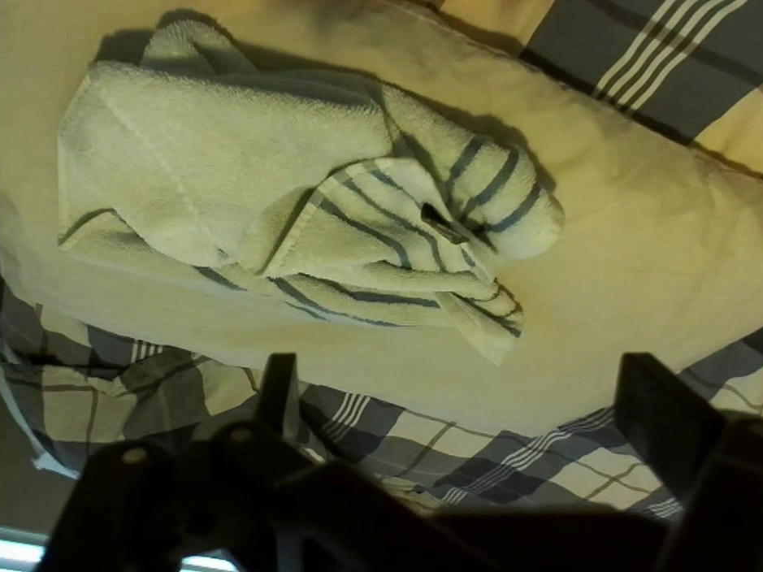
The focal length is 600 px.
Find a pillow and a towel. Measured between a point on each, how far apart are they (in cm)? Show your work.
Pillow: at (692, 254), depth ~ 43.2 cm
Towel: at (281, 185), depth ~ 37.0 cm
Offset across the image ~ 29.3 cm
Depth offset = 43.2 - 37.0 = 6.2 cm
Straight-line distance = sqrt(offset across the image**2 + depth offset**2) = sqrt(29.3**2 + 6.2**2) = 29.9 cm
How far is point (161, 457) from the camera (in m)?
0.11
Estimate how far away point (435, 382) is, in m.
0.60
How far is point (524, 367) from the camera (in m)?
0.57
